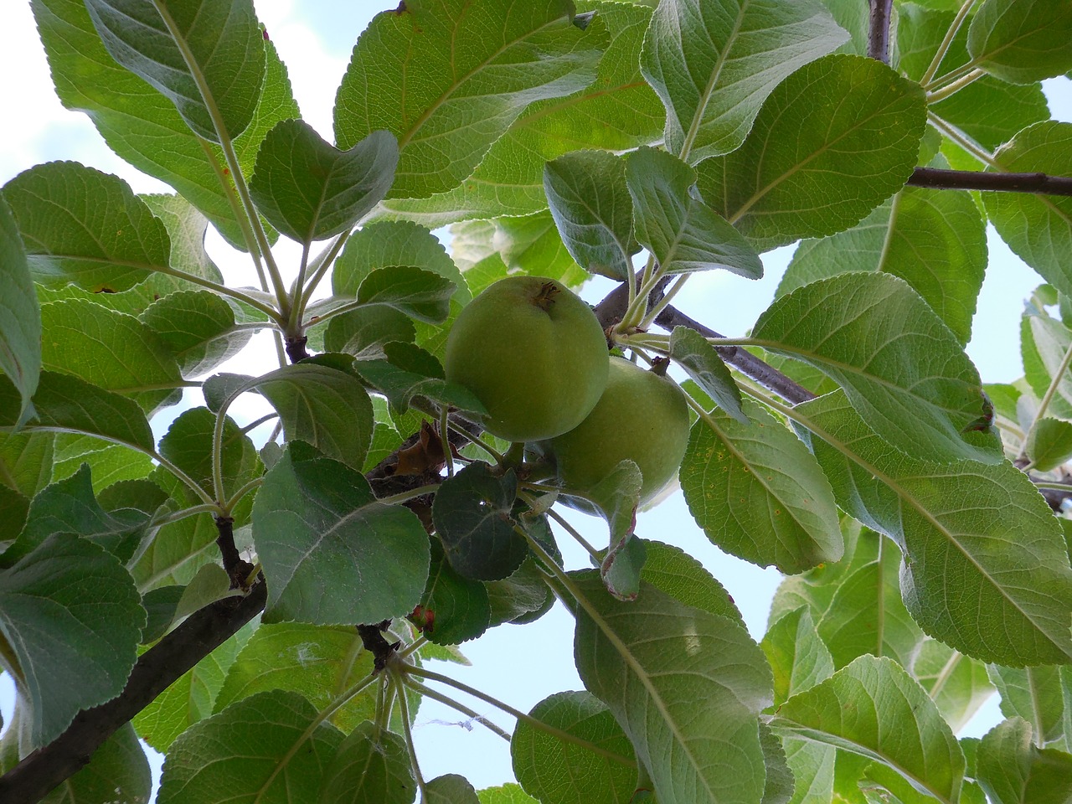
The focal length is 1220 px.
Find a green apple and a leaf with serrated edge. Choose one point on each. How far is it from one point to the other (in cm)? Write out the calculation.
Green apple: at (529, 356), depth ~ 34.3 cm
Leaf with serrated edge: at (885, 362), depth ~ 39.3 cm
Offset across the image ~ 11.5 cm
Depth offset = 39.3 - 34.3 = 5.0 cm
Distance = sqrt(offset across the image**2 + depth offset**2) = sqrt(11.5**2 + 5.0**2) = 12.5 cm
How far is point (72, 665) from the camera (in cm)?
30.3
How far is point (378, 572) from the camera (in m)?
0.32
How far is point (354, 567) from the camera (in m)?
0.31
